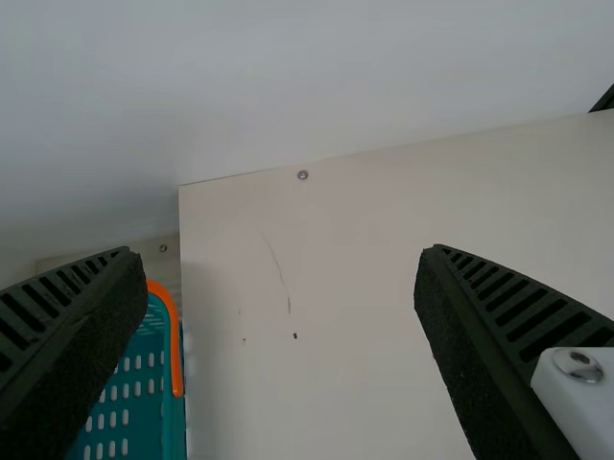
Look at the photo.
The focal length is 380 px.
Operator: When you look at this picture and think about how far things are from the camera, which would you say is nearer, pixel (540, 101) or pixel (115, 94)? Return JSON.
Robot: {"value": "pixel (115, 94)"}
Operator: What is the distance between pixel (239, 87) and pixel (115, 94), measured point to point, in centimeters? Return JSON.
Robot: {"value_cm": 11.7}
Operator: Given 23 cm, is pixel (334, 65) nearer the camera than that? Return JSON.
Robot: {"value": false}
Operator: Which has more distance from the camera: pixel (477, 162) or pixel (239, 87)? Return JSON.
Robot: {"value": "pixel (477, 162)"}
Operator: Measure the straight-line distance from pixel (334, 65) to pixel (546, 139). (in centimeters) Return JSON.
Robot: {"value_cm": 32.4}
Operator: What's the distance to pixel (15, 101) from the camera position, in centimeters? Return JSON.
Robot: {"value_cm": 34.1}
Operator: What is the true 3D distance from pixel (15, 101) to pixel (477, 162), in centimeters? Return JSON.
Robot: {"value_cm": 51.5}
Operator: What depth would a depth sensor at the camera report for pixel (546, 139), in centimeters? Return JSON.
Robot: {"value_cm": 49.7}
